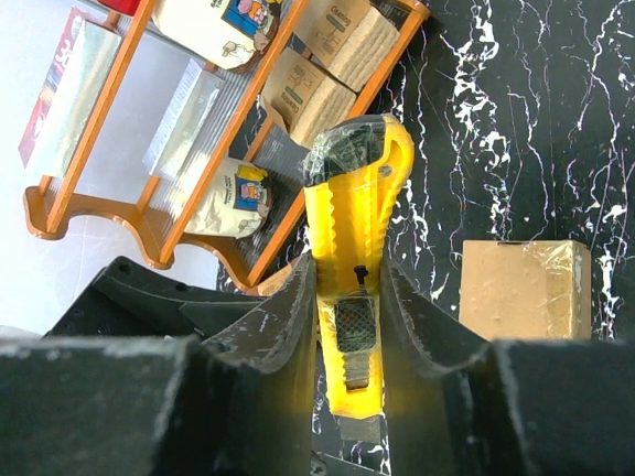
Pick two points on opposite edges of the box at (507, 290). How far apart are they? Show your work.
True span ≈ 11.2 cm
Endpoints: (461, 290), (590, 290)
Apparent span = 590 − 461 = 129 px
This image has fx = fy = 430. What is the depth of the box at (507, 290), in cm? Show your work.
Distance from the camera = focal length × true span / apparent span = 430 × 11.2 / 129 = 37.3 cm
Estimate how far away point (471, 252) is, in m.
0.418
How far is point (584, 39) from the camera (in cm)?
44.2
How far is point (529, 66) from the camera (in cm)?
47.6
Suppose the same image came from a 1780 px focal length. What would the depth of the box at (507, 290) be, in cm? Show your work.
Distance from the camera = focal length × true span / apparent span = 1780 × 11.2 / 129 = 154.5 cm
